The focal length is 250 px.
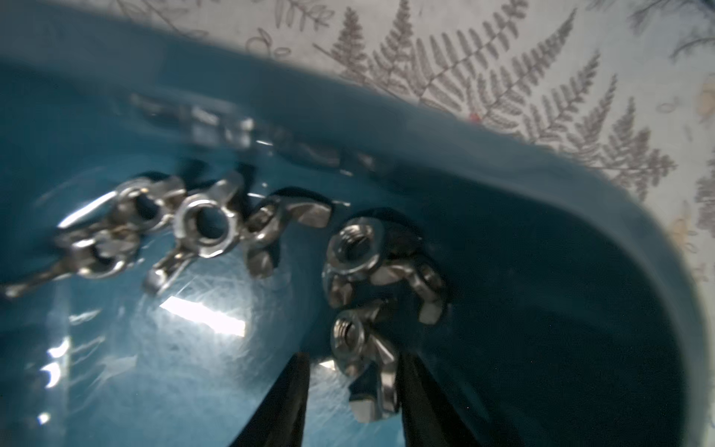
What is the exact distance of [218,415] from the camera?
0.094 metres

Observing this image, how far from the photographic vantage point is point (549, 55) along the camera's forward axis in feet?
0.313

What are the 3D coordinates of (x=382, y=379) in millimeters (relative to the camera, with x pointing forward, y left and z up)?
(89, -10, -51)

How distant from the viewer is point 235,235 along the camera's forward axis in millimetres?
80

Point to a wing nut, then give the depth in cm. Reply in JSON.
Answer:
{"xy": [388, 376], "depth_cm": 8.8}

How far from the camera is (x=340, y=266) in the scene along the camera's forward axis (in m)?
0.082

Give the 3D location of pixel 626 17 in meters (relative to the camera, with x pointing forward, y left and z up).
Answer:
(0.098, -0.107, 0.075)

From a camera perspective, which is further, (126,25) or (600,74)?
(600,74)

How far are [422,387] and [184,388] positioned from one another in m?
0.084

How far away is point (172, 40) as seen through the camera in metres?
0.077

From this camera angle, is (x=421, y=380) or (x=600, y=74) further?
(x=600, y=74)

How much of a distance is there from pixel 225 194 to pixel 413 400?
0.080 m

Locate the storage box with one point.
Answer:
(502,200)

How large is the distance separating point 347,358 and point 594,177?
0.407 ft

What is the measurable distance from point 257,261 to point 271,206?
0.69 inches

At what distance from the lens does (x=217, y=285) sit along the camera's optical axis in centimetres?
8.7

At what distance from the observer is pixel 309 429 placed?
0.102 metres

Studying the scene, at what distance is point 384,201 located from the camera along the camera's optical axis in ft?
0.290
